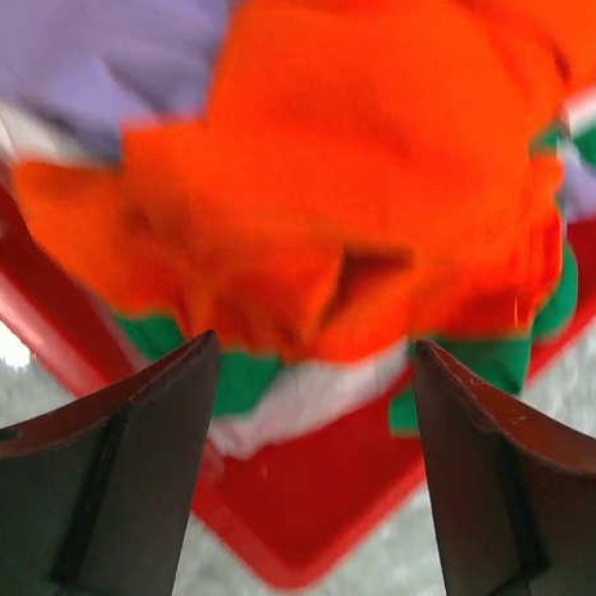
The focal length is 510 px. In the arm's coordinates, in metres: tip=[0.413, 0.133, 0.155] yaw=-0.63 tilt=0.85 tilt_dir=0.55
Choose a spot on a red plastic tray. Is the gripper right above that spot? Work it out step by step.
Red plastic tray: at (292, 508)
Spot straight below the gripper: (278, 326)
Offset right in the picture ~ 0.025 m
Offset up in the picture ~ -0.108 m
Picture right, in the arm's axes = (cos(yaw), sin(yaw)) = (cos(-0.63), sin(-0.63)) = (0.808, -0.589)
Picture up, in the arm's axes = (-sin(yaw), cos(yaw)) = (0.589, 0.808)
Move = offset right * picture right + offset up * picture up = 0.025 * (0.808, -0.589) + (-0.108) * (0.589, 0.808) = (-0.043, -0.102) m
Target = tip + move = (0.413, 0.133) + (-0.043, -0.102) = (0.370, 0.031) m
Distance to move = sqrt((-0.043)**2 + (-0.102)**2) = 0.111 m
Lined up (within 0.02 m)? 0.111 >= 0.02, so no
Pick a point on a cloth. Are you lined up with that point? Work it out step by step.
Cloth: at (92, 52)
Spot straight below the gripper: (278, 326)
Offset right in the picture ~ -0.058 m
Offset up in the picture ~ 0.094 m
Picture right, in the arm's axes = (cos(yaw), sin(yaw)) = (cos(-0.63), sin(-0.63)) = (0.808, -0.589)
Picture up, in the arm's axes = (-sin(yaw), cos(yaw)) = (0.589, 0.808)
Move = offset right * picture right + offset up * picture up = -0.058 * (0.808, -0.589) + 0.094 * (0.589, 0.808) = (0.009, 0.110) m
Target = tip + move = (0.413, 0.133) + (0.009, 0.110) = (0.422, 0.243) m
Distance to move = sqrt(0.009**2 + 0.110**2) = 0.110 m
Lined up (within 0.02 m)? 0.110 >= 0.02, so no
